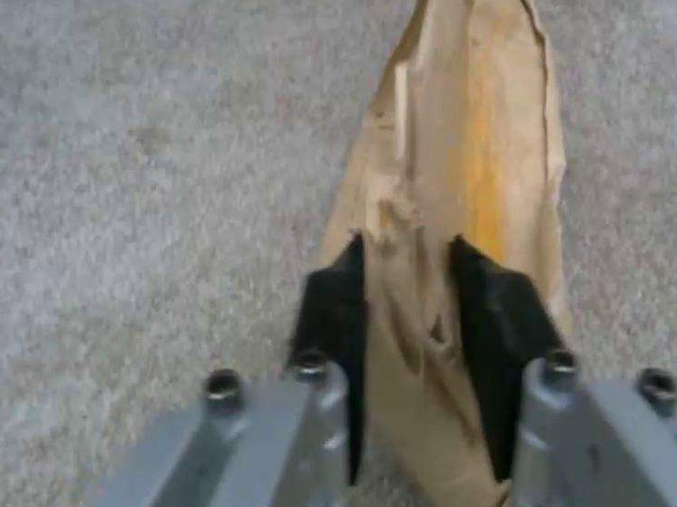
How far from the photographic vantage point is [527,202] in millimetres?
146

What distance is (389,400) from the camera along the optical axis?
0.405 feet

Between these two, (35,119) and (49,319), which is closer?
(49,319)

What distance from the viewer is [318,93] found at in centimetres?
23.5

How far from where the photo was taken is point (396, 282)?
0.396 feet

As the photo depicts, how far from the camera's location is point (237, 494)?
60 mm

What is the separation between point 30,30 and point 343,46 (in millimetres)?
168

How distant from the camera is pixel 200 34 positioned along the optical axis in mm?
255

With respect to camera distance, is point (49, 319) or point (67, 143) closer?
point (49, 319)

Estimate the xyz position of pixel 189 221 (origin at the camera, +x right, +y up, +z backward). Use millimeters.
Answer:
(-64, 10, -201)

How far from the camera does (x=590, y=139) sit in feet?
0.726

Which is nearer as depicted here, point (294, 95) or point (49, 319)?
point (49, 319)

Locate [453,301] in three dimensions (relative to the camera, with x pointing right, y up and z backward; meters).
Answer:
(0.031, -0.010, -0.118)

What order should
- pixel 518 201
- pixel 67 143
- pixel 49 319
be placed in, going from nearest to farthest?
pixel 518 201 → pixel 49 319 → pixel 67 143

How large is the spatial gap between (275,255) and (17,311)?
100 millimetres

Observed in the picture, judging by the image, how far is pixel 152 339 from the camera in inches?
6.97

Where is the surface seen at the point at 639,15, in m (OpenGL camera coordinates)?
(0.187, 0.111, -0.265)

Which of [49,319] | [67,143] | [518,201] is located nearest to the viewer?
[518,201]

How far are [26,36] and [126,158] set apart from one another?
0.094m

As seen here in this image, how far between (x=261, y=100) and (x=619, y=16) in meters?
0.220

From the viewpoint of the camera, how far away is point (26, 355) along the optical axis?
0.175 meters

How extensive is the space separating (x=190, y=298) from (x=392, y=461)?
0.094 m

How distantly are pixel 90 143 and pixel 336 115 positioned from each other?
117 mm
